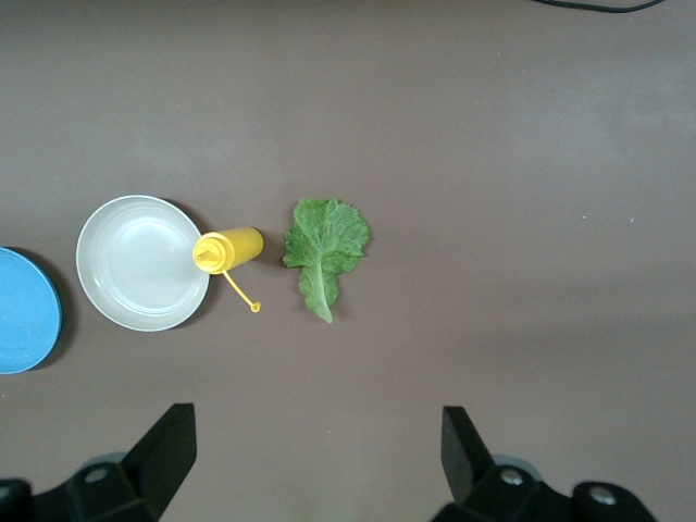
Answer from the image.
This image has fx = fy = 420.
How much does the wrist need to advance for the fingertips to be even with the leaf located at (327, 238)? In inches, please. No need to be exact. 17
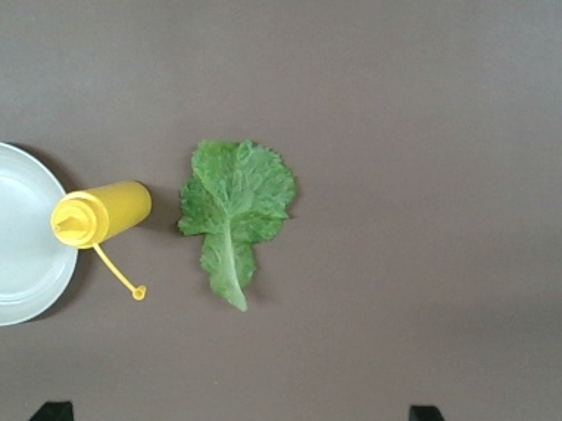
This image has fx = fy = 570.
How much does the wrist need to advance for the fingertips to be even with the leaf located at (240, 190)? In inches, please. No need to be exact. 17
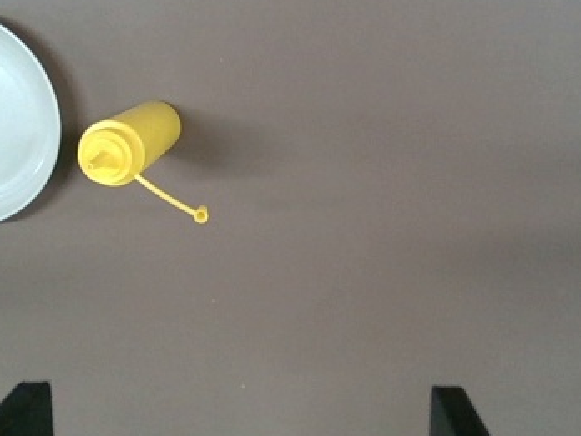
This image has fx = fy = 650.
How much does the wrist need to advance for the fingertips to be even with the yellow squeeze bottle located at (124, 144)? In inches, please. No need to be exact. 11
